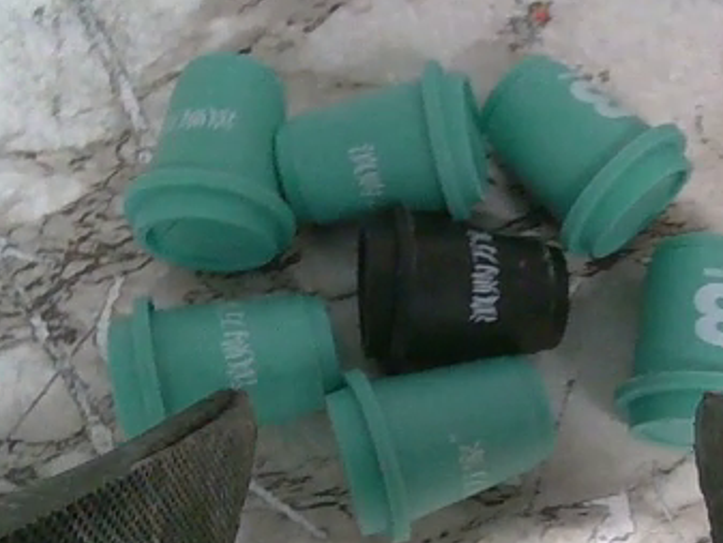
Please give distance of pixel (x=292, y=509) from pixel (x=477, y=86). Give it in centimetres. ~11.3 cm
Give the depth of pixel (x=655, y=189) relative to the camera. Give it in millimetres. ~174 mm
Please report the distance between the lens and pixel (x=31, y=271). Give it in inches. ~8.3 in
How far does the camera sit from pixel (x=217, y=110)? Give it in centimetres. ~18.8 cm
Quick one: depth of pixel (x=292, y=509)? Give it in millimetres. ~191 mm
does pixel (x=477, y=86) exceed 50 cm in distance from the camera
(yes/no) no
